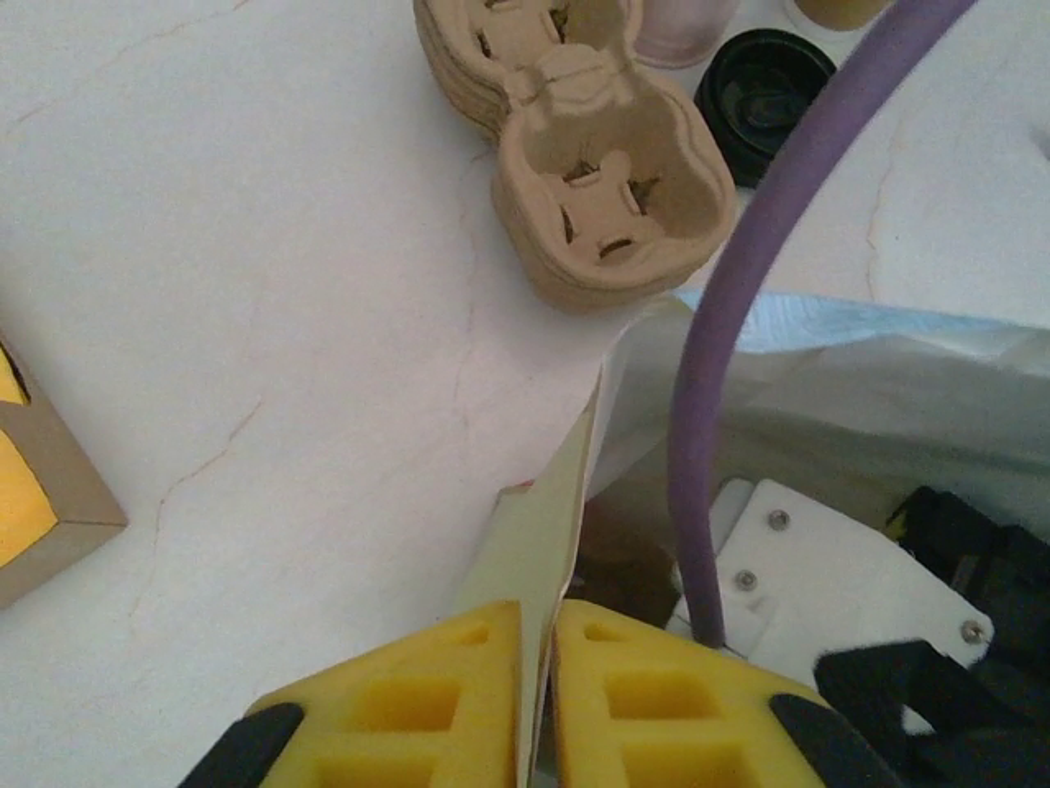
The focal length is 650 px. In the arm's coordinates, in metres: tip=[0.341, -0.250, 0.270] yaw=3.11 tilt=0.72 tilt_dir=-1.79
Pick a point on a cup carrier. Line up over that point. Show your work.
Cup carrier: at (599, 183)
Spot straight below the gripper: (461, 583)
Gap right in the image ≈ 0.070 m
Gap up in the image ≈ 0.208 m
Image right, in the arm's axes = (cos(yaw), sin(yaw)) = (cos(3.11), sin(3.11)) = (-1.000, 0.032)
Image up, in the arm's axes = (-sin(yaw), cos(yaw)) = (-0.032, -1.000)
Move = gap right · image right + gap up · image up = 0.070 · (-1.000, 0.032) + 0.208 · (-0.032, -1.000) = (-0.077, -0.206) m
Goal = tip + move = (0.341, -0.250) + (-0.077, -0.206) = (0.264, -0.456) m
Distance to move = √((-0.077)² + (-0.206)²) = 0.220 m
Lined up before moving (within 0.02 m)? 0.220 ≥ 0.02, so no
